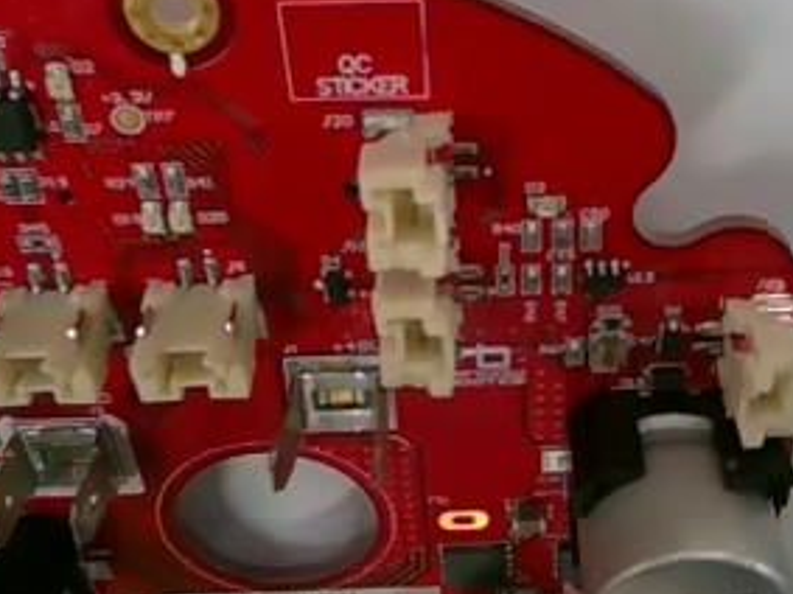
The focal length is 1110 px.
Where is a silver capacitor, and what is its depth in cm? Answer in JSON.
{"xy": [671, 570], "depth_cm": 7.9}
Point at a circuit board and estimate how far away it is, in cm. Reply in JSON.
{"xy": [233, 133], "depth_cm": 7.5}
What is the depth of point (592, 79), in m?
0.07
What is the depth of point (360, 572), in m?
0.10
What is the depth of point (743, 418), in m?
0.08
